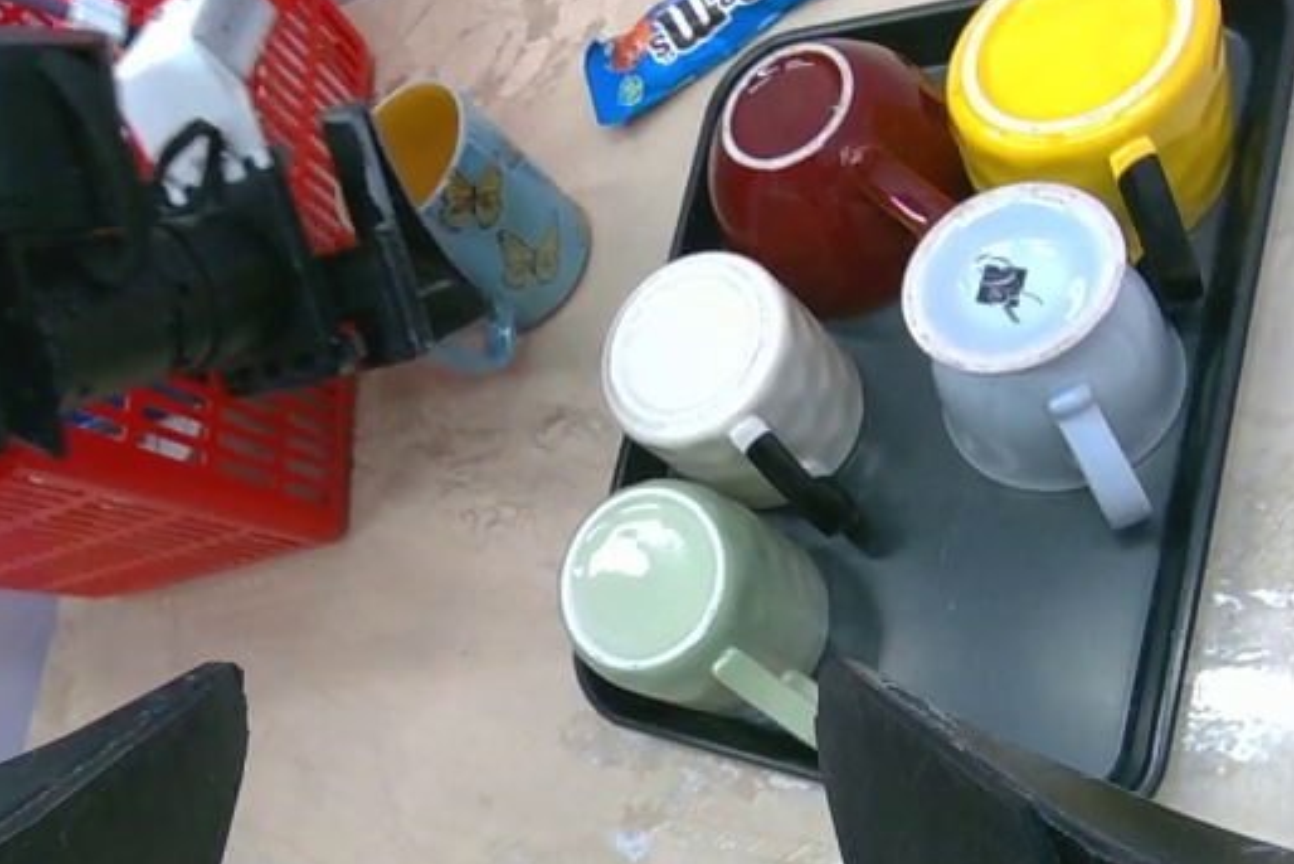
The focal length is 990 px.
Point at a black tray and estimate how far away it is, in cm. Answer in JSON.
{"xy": [1073, 676], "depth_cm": 36.2}
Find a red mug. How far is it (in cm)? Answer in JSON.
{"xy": [832, 170], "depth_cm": 38.6}
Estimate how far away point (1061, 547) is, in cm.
37.5
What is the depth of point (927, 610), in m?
0.398
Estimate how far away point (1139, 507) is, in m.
0.333
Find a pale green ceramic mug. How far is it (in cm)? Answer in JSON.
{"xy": [693, 605], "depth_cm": 36.0}
